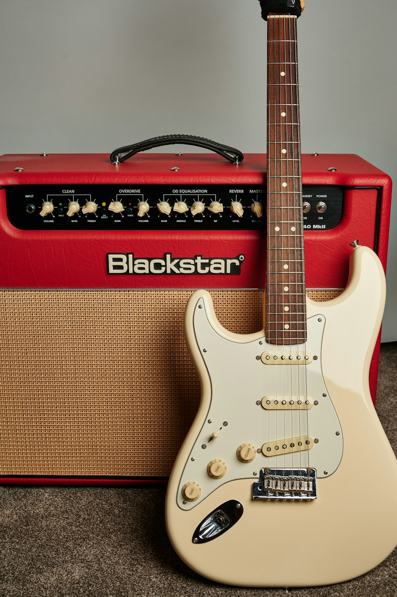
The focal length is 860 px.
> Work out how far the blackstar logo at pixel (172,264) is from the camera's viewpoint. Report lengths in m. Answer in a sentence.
The range from the camera to the blackstar logo at pixel (172,264) is 1.27 meters.
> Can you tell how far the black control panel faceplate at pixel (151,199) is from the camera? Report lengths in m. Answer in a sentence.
The camera is separated from the black control panel faceplate at pixel (151,199) by 1.26 meters.
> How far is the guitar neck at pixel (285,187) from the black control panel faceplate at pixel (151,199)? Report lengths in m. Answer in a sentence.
The segment joining the guitar neck at pixel (285,187) and the black control panel faceplate at pixel (151,199) has a length of 0.20 meters.
